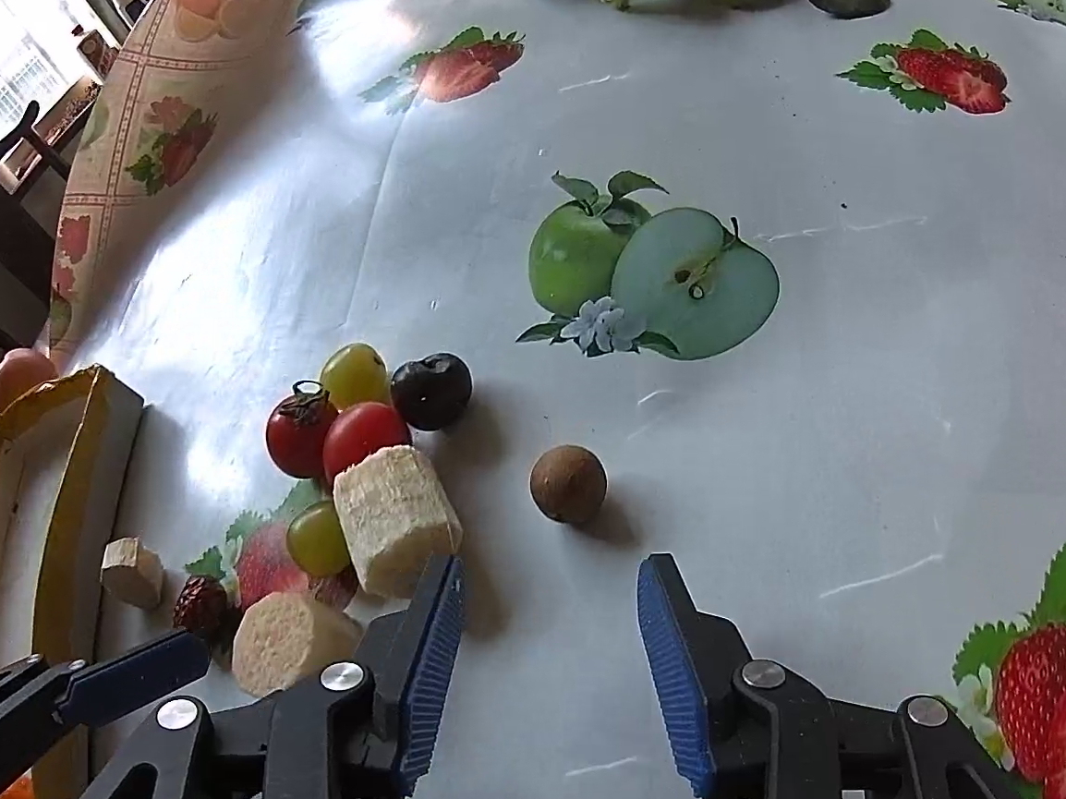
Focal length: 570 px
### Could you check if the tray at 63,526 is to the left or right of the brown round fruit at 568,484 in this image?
left

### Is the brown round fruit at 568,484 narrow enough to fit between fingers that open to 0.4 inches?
no

